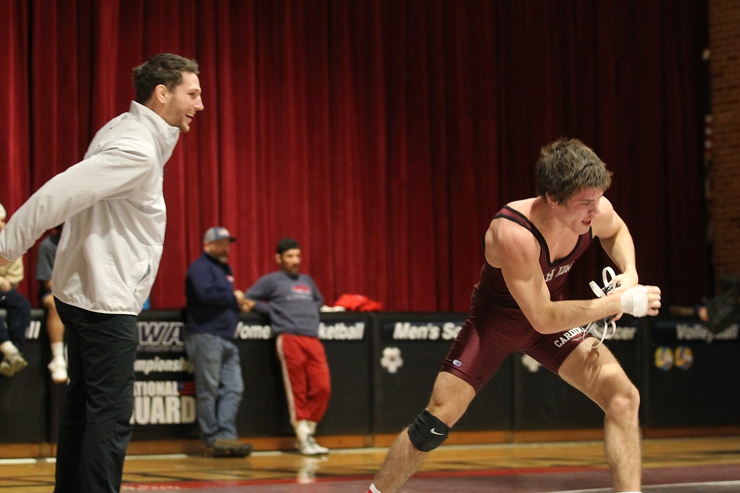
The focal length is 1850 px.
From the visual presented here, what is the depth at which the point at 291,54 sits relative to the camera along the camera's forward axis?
1937 centimetres

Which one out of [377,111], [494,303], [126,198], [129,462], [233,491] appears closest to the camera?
[126,198]

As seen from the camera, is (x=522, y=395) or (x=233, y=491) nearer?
(x=233, y=491)

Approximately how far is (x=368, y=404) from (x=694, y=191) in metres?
7.96

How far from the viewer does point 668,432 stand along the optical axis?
1802 centimetres

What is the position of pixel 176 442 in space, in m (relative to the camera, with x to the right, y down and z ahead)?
(-1.56, 1.58, 14.96)

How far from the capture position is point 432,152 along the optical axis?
2077 cm

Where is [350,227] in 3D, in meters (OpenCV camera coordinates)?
(-0.21, -0.21, 19.85)

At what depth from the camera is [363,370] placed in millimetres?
16175

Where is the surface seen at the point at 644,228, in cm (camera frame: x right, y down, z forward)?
(329, -22, 2227)

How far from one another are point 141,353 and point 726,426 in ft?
21.3

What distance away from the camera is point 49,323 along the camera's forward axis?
14.0m

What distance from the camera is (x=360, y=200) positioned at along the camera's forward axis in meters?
20.0

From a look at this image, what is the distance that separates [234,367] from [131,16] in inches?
173

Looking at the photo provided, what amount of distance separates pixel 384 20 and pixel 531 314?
13.3m

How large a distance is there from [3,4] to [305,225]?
419 cm

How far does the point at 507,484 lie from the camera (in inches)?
432

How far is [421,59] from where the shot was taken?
809 inches

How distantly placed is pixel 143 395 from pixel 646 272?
356 inches

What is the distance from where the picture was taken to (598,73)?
72.6ft

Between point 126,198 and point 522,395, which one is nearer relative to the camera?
point 126,198

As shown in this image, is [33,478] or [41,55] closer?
[33,478]

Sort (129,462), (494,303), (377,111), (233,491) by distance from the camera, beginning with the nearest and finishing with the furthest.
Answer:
(494,303), (233,491), (129,462), (377,111)
